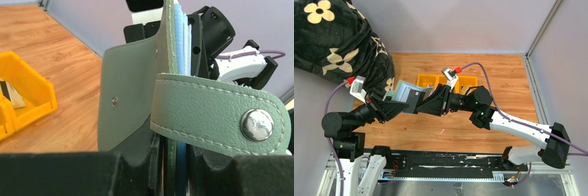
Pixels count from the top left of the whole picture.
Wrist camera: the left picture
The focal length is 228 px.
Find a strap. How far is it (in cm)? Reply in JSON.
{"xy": [204, 111], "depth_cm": 9.0}
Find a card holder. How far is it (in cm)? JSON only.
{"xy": [130, 92], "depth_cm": 15.5}
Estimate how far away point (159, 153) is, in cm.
8.9
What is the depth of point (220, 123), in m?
0.087
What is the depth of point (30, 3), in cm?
91.5
